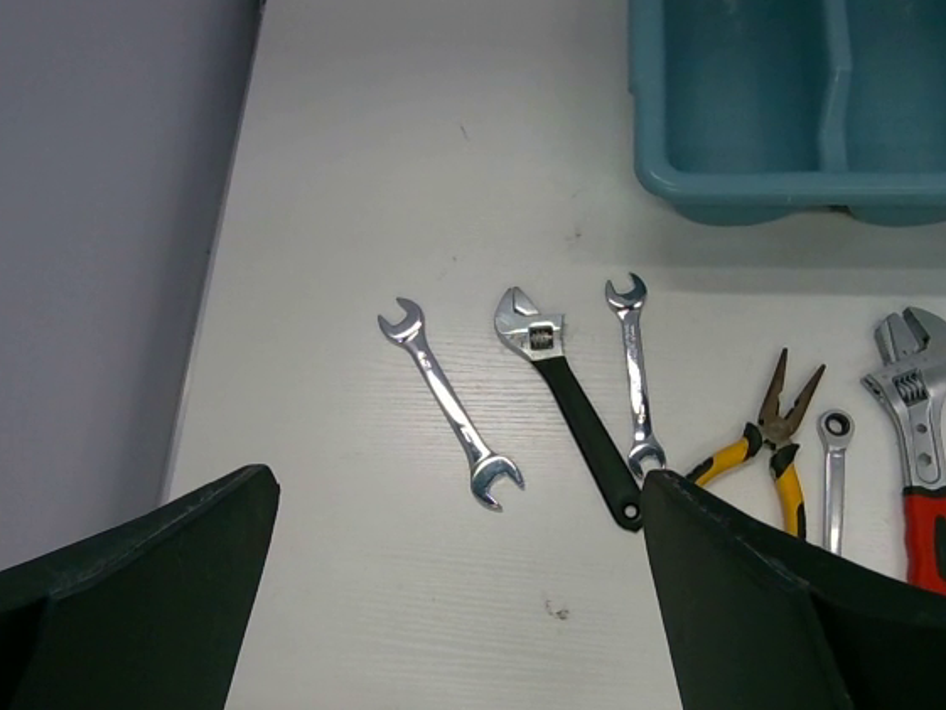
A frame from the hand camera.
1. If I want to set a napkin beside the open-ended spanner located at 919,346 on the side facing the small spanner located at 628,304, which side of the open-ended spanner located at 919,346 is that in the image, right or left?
left
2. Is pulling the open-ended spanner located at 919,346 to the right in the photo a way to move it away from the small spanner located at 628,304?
yes
